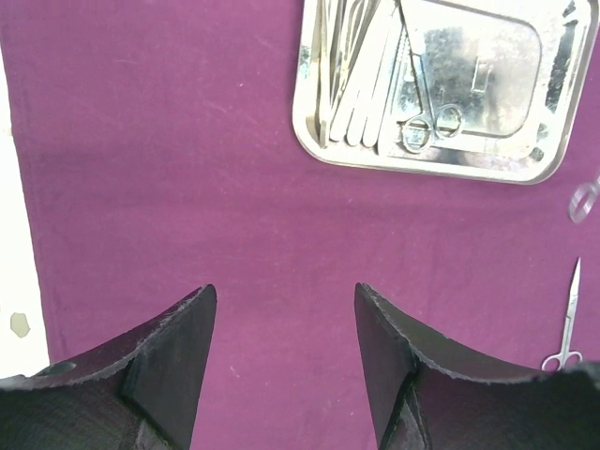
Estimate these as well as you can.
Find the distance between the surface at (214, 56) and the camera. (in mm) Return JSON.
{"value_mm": 243}
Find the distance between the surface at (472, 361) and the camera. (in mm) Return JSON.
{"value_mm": 74}
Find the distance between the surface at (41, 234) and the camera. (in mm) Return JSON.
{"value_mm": 243}
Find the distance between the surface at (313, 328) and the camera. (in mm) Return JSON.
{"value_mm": 310}
